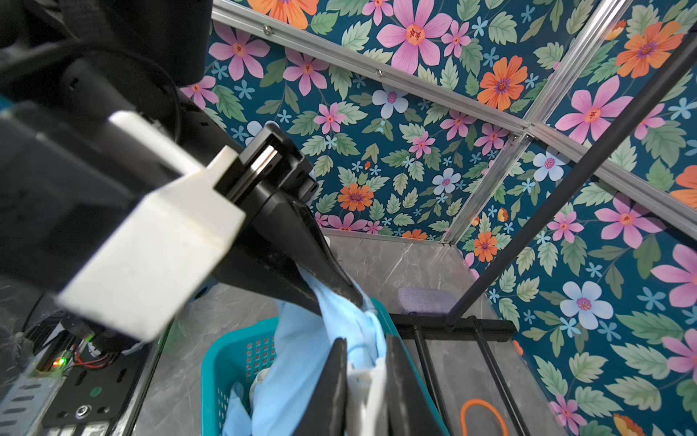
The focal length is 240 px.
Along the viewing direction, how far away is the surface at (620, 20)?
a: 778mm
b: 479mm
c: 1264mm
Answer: b
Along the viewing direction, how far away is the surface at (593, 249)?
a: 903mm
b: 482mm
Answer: b
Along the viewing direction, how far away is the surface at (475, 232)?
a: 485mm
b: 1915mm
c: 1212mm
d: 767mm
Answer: d
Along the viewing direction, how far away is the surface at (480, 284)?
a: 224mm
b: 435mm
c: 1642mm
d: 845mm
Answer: b
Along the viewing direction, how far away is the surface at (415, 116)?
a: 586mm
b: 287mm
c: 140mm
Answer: a
